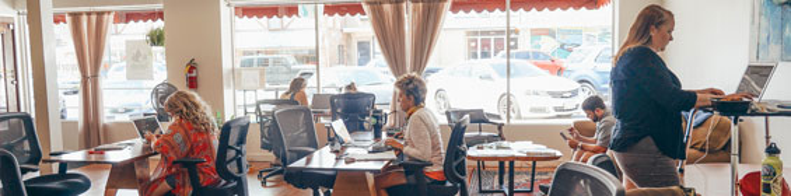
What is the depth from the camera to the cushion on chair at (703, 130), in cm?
508.6
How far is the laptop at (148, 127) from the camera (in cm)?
458.4
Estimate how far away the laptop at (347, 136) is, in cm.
421.1
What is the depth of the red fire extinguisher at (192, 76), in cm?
764.1
